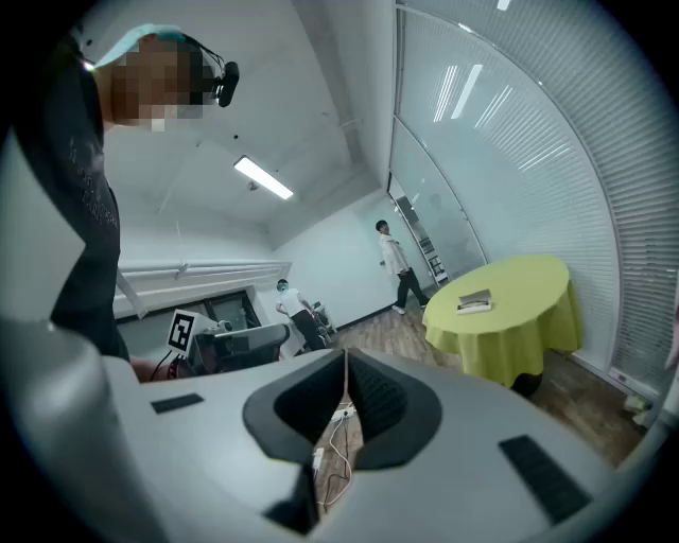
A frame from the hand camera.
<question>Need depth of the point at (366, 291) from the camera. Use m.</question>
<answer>3.47m</answer>
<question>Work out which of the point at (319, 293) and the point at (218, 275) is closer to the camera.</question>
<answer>The point at (218, 275)</answer>
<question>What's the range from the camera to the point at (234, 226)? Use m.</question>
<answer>3.04m</answer>
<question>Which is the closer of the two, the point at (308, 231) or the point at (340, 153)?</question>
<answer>The point at (340, 153)</answer>
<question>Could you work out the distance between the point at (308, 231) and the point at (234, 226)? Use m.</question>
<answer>1.66m</answer>
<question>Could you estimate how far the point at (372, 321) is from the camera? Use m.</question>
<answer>3.19m</answer>
